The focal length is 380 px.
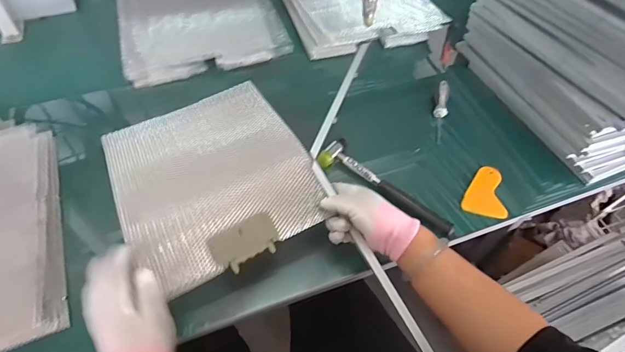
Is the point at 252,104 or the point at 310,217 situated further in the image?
the point at 252,104

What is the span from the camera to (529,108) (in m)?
0.703

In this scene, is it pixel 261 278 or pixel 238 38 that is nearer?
pixel 261 278

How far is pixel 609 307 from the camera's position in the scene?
79.4 centimetres

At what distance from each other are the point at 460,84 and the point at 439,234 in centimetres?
42.0

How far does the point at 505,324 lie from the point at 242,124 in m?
0.467

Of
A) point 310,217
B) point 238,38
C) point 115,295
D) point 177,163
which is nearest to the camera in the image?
point 115,295

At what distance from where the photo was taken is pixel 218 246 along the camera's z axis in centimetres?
49.6

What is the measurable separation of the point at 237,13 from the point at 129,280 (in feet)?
1.972

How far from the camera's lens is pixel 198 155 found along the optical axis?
598 mm

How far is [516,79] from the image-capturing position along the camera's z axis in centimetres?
70.3

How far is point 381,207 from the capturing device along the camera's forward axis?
1.658 ft

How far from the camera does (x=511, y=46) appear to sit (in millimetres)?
676

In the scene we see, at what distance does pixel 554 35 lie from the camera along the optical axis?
1.994 ft

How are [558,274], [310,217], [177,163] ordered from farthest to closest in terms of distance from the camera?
[558,274] → [177,163] → [310,217]

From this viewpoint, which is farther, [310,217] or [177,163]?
[177,163]

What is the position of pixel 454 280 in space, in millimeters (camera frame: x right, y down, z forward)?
(175, 129, 470)

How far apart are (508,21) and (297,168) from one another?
0.454m

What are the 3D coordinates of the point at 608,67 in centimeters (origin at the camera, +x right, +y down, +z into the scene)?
(43.1, -15.8, 55.6)

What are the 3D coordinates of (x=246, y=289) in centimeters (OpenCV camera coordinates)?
(-9.5, 16.2, 54.4)

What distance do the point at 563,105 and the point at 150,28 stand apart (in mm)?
751

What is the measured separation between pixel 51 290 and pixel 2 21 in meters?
0.633

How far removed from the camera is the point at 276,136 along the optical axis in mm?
599
